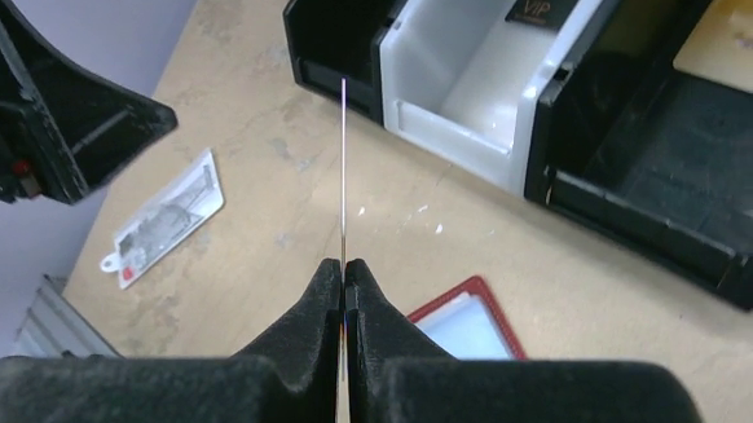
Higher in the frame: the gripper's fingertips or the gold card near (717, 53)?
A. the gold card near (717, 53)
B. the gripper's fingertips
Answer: A.
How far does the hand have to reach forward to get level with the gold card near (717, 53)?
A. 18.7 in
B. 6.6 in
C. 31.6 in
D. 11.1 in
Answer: B.
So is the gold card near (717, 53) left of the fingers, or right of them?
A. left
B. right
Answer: B.
